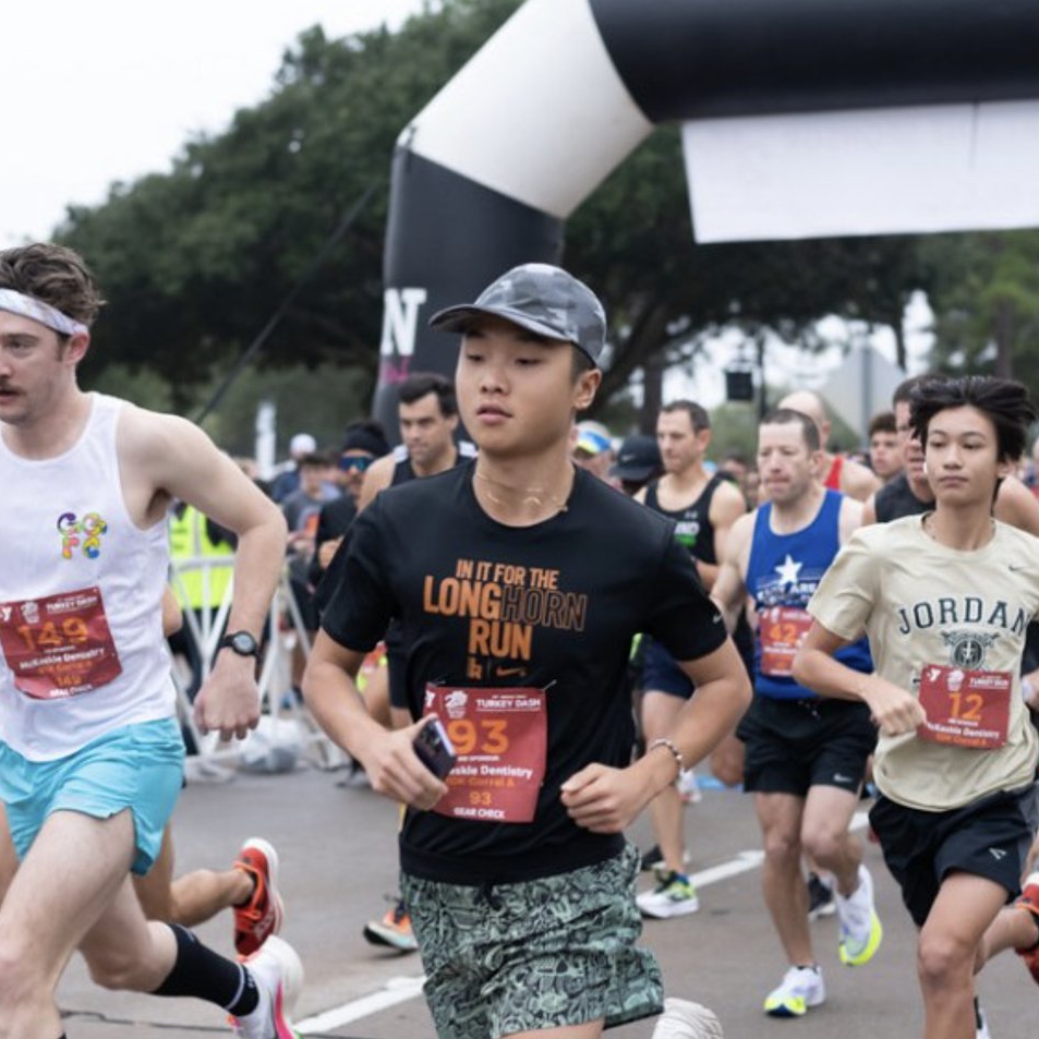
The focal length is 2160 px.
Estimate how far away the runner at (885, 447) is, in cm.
1063.3
